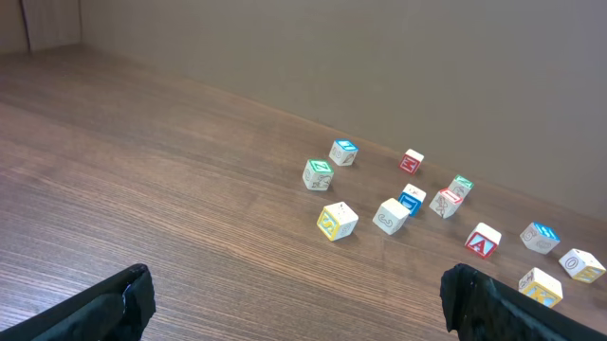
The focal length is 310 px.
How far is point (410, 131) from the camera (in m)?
0.590
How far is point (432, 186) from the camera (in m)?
0.529
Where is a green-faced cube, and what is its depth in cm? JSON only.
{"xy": [317, 176], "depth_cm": 40.5}
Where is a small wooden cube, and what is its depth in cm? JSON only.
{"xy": [541, 287], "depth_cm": 34.1}
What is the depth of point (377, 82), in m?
0.555
